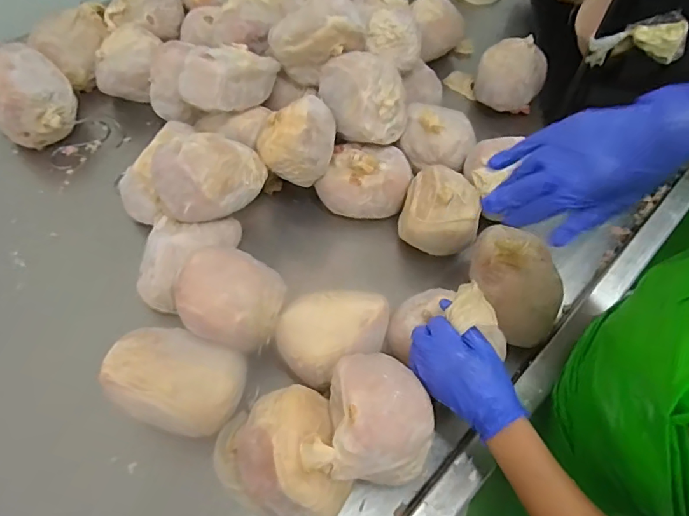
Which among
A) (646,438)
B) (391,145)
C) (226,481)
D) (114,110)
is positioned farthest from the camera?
(114,110)

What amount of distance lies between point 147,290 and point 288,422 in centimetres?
28.3

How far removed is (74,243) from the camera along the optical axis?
28.84 inches

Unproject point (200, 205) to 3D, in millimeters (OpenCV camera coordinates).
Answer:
(-178, -65, 616)

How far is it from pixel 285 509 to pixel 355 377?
135 mm

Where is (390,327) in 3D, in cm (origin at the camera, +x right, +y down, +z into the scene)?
(5.6, 8.4, 59.3)

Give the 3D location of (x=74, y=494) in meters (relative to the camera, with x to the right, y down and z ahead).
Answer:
(-0.305, 0.267, 0.568)

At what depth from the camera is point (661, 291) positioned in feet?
1.400

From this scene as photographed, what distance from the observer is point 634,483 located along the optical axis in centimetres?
44.2

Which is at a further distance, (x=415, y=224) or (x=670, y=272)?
(x=415, y=224)

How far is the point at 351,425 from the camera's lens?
46.3cm

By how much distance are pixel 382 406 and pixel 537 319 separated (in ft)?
0.808

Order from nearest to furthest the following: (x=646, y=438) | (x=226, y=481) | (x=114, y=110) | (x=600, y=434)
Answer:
(x=646, y=438)
(x=600, y=434)
(x=226, y=481)
(x=114, y=110)

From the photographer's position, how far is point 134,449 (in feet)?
1.924

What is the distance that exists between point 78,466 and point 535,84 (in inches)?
34.98

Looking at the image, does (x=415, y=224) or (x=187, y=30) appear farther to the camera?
(x=187, y=30)

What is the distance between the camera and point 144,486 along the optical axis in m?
0.569

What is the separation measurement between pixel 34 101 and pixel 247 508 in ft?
2.123

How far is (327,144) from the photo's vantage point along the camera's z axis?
2.272ft

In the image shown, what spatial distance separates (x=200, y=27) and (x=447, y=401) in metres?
0.780

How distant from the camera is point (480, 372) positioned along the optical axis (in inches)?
18.20

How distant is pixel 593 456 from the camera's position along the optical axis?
49.2 centimetres

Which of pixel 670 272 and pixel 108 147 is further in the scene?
pixel 108 147
